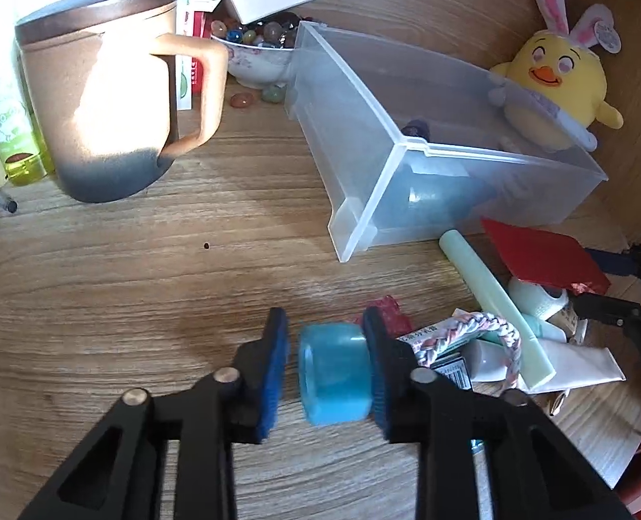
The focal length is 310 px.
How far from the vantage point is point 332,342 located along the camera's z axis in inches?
3.87

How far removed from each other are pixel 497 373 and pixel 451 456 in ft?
0.30

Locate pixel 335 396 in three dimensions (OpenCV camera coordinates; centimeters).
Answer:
(0.5, 4.3, 9.0)

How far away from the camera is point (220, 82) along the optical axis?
11.4 cm

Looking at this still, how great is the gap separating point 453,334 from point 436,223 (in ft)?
0.24

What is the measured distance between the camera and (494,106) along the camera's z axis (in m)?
0.28

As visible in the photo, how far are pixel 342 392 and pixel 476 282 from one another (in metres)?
0.10

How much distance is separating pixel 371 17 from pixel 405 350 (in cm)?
35.1

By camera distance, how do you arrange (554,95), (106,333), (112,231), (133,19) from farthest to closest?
(554,95) → (112,231) → (106,333) → (133,19)

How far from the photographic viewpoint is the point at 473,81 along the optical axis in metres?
0.25

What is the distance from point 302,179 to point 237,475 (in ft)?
0.55

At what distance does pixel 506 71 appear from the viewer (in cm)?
33.2

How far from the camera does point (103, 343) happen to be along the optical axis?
0.361ft

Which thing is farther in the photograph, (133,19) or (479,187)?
(479,187)

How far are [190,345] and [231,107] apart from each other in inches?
7.57

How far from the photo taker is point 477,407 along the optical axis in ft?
0.22

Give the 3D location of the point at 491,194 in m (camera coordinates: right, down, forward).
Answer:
(0.096, -0.036, 0.153)

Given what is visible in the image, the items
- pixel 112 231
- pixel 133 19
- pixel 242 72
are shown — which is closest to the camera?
pixel 133 19

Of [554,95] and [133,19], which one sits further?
[554,95]

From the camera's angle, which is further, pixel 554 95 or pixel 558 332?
pixel 554 95

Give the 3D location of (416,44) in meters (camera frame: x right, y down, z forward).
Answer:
(0.121, -0.269, 0.309)

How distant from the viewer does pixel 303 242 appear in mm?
166

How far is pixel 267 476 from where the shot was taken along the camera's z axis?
9.8 cm
